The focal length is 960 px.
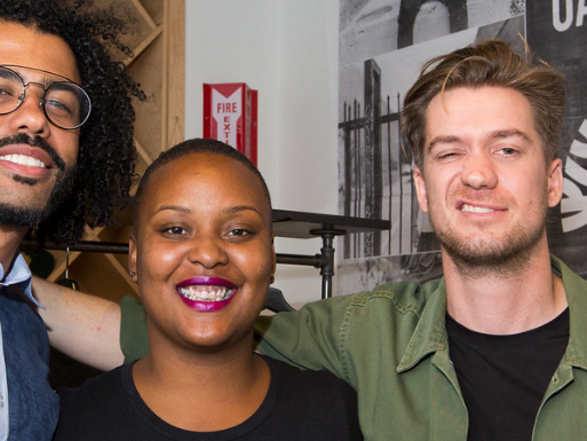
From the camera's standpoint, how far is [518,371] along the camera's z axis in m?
1.62

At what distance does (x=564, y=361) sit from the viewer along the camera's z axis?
1576 mm

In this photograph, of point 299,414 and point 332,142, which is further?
point 332,142

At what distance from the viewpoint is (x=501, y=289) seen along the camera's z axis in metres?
1.64

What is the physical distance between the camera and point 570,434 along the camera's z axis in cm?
154

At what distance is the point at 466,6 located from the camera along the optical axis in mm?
3509

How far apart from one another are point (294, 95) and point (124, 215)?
200cm

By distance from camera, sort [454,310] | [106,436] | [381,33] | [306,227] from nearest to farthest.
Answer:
[106,436], [454,310], [306,227], [381,33]

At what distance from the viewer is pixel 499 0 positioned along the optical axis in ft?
11.1

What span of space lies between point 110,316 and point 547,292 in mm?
792

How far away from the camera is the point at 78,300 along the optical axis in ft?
5.86

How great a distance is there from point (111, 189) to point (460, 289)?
784 mm

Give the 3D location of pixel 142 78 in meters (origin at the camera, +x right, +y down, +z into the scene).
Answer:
(-0.61, -0.56, 3.83)

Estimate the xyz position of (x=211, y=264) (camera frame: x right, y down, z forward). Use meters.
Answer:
(-0.13, 0.07, 1.47)

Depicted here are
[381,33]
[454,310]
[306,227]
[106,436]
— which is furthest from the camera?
[381,33]

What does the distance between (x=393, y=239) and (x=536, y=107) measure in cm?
192

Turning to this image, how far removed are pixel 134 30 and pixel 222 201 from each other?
235cm

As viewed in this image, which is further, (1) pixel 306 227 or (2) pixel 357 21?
(2) pixel 357 21

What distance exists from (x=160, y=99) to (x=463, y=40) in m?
1.15

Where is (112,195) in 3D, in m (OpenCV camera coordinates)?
(-0.39, -0.05, 2.04)

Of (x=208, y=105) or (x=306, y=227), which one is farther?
(x=208, y=105)

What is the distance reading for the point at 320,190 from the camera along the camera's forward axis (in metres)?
3.92

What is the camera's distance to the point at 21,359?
142cm
